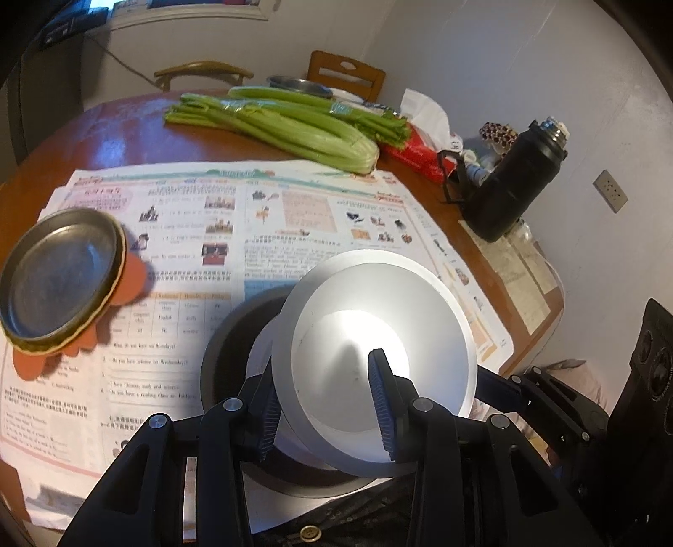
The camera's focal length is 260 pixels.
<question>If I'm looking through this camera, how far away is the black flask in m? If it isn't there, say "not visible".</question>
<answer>0.357 m</answer>
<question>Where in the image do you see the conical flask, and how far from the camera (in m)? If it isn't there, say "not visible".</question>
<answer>not visible</answer>
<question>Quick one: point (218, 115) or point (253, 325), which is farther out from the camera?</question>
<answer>Point (218, 115)</answer>
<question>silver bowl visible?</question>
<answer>Yes</answer>
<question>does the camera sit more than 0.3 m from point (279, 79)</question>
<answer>Yes</answer>
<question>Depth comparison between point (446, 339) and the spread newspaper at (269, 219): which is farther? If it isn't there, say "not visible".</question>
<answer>The spread newspaper at (269, 219)</answer>
